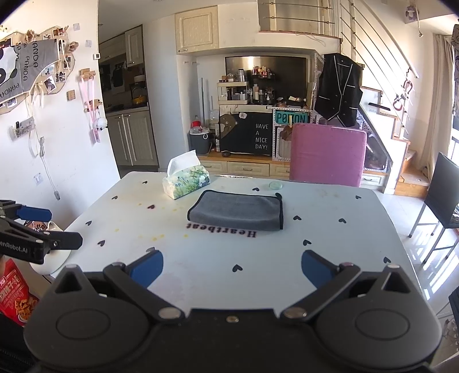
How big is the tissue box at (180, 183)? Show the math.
Actual span ≈ 19.2 cm
Endpoints: (164, 191), (207, 171)
Apparent span = √((207 - 164)² + (191 - 171)²) = 47 px
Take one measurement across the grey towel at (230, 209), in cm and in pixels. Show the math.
Actual span ≈ 30.1 cm
Endpoints: (191, 208), (282, 212)
Apparent span = √((282 - 191)² + (212 - 208)²) = 91 px
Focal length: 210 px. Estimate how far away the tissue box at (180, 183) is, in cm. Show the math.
Depth = focal length × actual span / apparent span = 210 × 19.2 / 47 = 85.8 cm
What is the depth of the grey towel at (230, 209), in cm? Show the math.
Depth = focal length × actual span / apparent span = 210 × 30.1 / 91 = 69.5 cm
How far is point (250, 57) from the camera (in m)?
2.131
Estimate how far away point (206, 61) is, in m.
2.279
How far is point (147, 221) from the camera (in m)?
0.697
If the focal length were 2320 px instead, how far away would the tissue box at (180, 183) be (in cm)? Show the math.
Depth = focal length × actual span / apparent span = 2320 × 19.2 / 47 = 947.7 cm
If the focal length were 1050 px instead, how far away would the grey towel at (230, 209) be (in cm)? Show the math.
Depth = focal length × actual span / apparent span = 1050 × 30.1 / 91 = 347.3 cm
